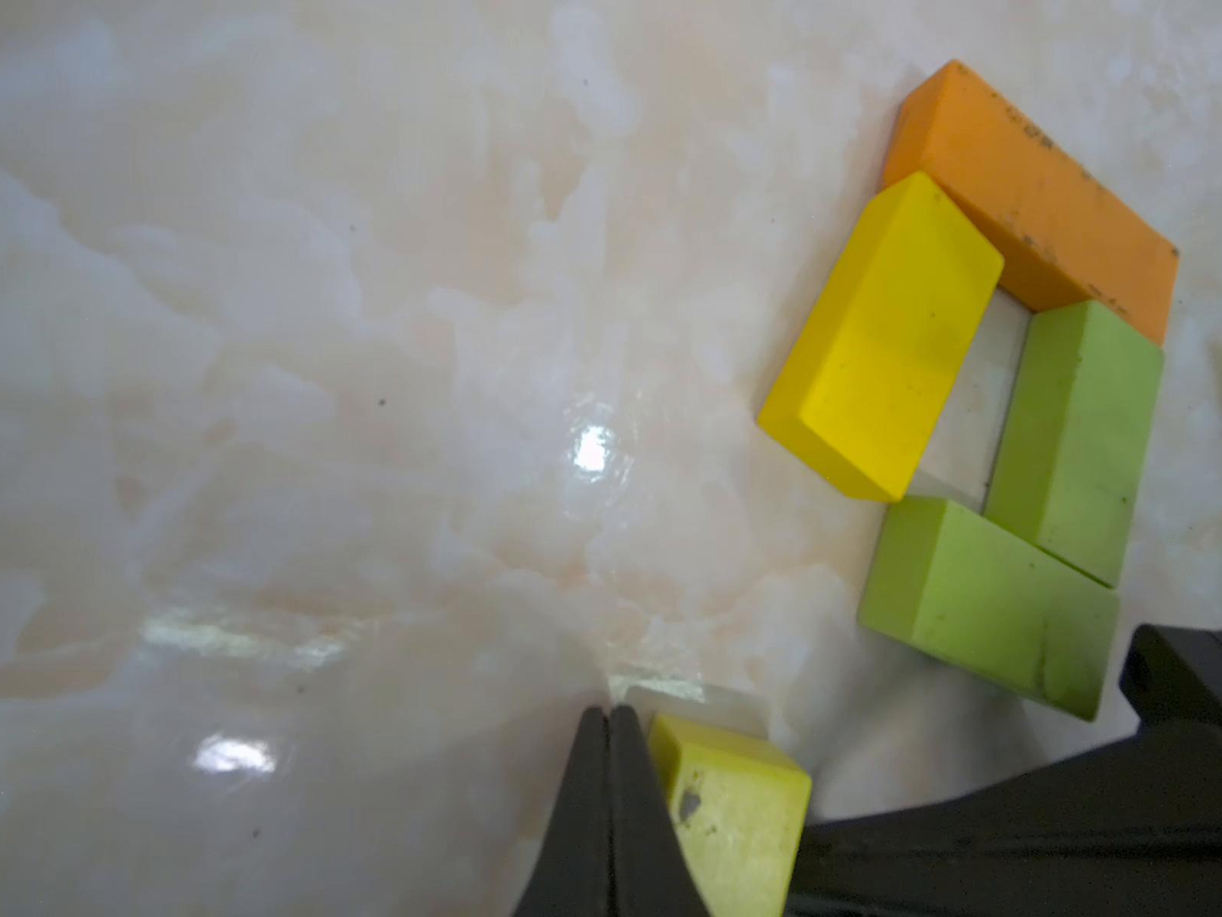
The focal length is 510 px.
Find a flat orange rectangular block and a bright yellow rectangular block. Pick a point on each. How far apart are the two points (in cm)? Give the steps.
Flat orange rectangular block: pixel (1034, 199), depth ≈ 11.9 cm
Bright yellow rectangular block: pixel (877, 341), depth ≈ 10.3 cm
Offset in the image plane ≈ 5.7 cm
Depth offset = 11.9 − 10.3 = 1.6 cm
Distance = √(offset in the image plane² + depth offset²) = √(5.7² + 1.6²) = 5.9 cm
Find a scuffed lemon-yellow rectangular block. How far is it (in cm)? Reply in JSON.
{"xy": [730, 809], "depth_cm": 8.6}
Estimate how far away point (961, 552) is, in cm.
10.8
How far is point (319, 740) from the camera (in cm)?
8.4
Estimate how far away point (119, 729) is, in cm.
7.6
